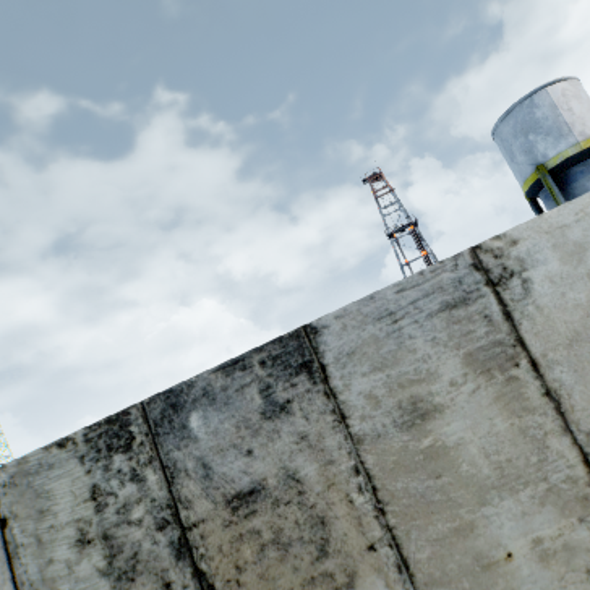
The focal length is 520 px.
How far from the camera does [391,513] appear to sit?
3069 mm

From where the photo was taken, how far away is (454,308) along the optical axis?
3.20m

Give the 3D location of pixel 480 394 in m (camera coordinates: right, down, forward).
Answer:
(1.14, 0.61, 3.06)

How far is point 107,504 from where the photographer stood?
354cm

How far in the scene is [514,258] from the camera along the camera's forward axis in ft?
10.4

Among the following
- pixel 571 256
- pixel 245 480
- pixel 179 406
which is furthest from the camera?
pixel 179 406

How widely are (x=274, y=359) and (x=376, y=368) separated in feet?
2.23

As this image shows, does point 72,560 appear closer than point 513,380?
No

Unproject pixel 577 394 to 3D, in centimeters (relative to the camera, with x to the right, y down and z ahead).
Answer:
(167, 60, 292)

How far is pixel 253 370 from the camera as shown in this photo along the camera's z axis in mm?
3463

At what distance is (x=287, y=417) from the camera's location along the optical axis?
11.0 ft

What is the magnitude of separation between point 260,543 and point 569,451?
76.9 inches

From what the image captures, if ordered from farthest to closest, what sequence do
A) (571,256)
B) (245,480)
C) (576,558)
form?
(245,480) > (571,256) > (576,558)

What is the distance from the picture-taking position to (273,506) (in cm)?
326

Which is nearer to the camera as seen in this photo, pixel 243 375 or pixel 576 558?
pixel 576 558

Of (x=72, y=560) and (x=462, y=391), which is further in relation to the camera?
(x=72, y=560)

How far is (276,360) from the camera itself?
11.3ft

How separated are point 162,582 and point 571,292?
314 centimetres

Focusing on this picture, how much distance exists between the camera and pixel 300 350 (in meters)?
3.41

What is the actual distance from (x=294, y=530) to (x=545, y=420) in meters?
1.67

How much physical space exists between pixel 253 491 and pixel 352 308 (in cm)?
133

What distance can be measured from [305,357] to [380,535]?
1174mm

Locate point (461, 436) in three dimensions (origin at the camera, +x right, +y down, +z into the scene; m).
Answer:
(1.01, 0.87, 3.05)
